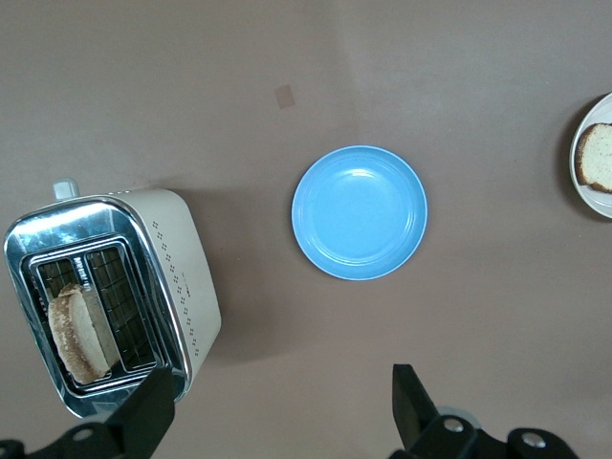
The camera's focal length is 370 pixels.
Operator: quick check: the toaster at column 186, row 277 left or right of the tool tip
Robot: Left
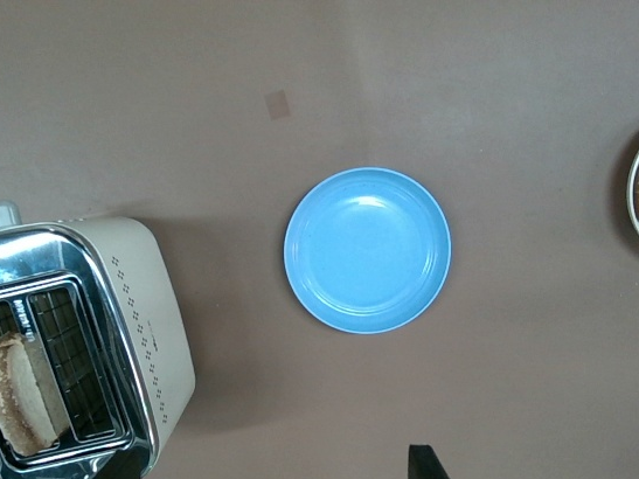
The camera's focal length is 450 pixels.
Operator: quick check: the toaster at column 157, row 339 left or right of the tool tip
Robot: Left
